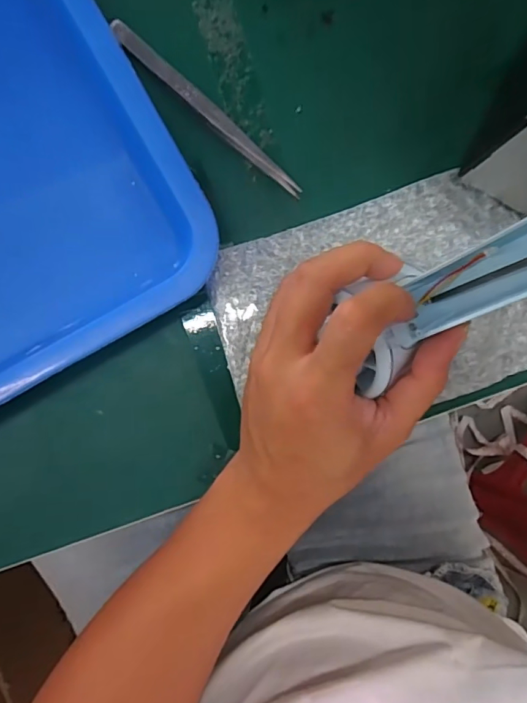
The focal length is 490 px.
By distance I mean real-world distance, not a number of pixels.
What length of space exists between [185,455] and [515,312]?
0.210 meters

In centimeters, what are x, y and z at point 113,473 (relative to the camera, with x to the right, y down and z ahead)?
(-8.9, 7.3, 28.9)

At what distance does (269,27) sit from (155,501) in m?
0.286

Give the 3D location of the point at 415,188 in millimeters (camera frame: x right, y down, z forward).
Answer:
(87, -94, 280)

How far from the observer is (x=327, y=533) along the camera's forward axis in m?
0.431

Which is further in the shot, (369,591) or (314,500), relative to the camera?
(369,591)

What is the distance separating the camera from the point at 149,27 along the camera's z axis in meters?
0.281

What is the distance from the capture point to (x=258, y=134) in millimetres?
286

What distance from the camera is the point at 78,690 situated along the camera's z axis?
0.872 ft

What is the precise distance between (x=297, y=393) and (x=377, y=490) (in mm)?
270

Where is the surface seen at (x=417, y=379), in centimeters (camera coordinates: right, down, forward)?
(7.0, 1.3, 22.3)

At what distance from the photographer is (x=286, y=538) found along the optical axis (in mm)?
250

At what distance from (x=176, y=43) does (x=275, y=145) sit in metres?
0.081

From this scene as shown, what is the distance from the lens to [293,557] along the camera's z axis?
426mm

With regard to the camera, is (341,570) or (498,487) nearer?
(341,570)

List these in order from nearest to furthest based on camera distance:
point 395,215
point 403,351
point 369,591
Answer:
point 403,351
point 395,215
point 369,591

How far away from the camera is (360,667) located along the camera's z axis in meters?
0.287

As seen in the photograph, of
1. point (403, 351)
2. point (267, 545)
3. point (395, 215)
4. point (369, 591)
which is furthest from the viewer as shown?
point (369, 591)

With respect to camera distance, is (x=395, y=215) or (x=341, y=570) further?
(x=341, y=570)

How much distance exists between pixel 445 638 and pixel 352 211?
0.847 feet

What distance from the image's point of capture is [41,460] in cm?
29.2

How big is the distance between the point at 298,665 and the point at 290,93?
353mm

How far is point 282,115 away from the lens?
0.940 ft
